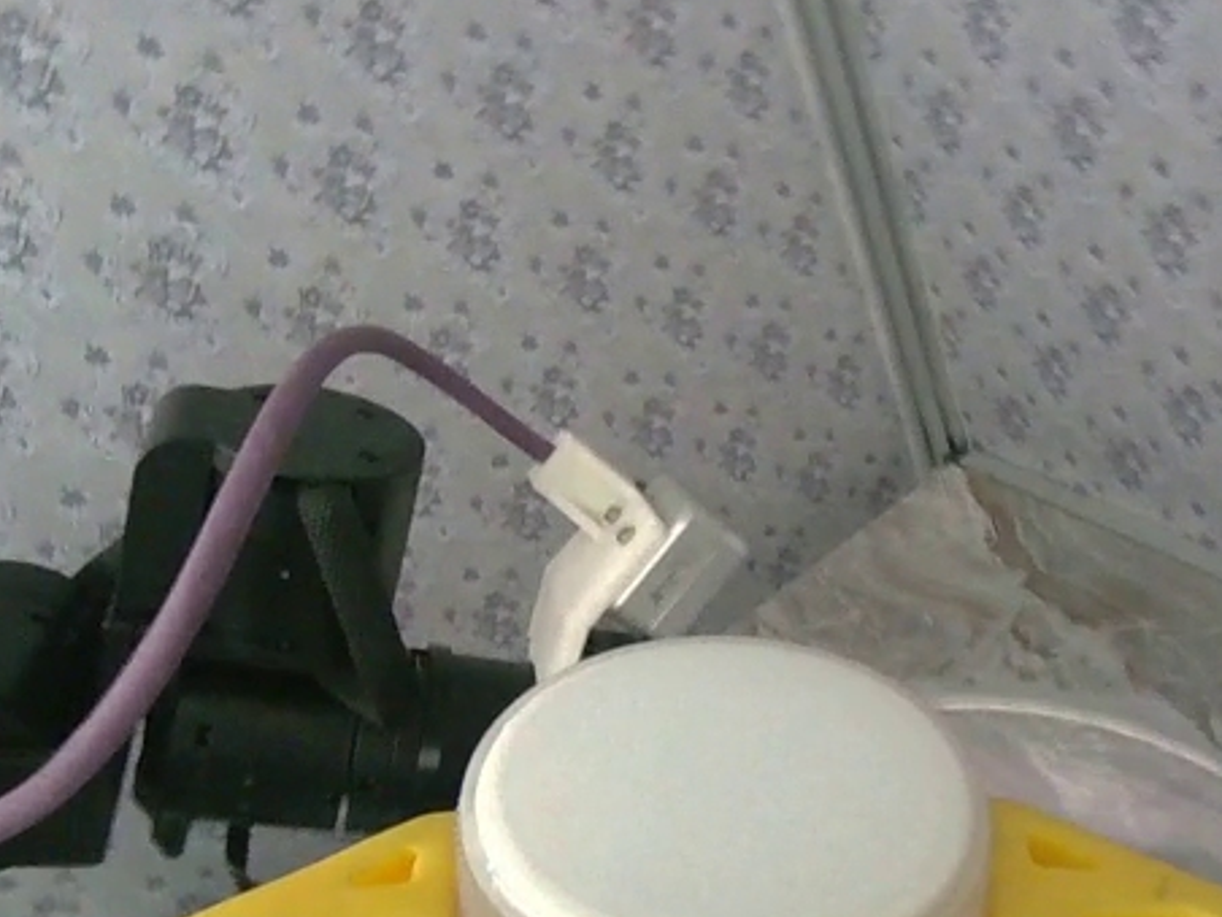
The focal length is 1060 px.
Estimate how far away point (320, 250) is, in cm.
64.8
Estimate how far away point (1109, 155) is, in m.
0.636
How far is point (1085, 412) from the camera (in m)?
0.790
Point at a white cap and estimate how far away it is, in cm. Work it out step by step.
Position in the image: (725, 834)
Endpoints: (460, 874), (982, 879)
Size in the image = sqrt((982 - 460)^2 + (879 - 874)^2) = 522 px
Physical size: about 3.3 cm
Distance from the camera = focal length * physical size / size in the image = 1060 * 3.3 / 522 = 6.7 cm
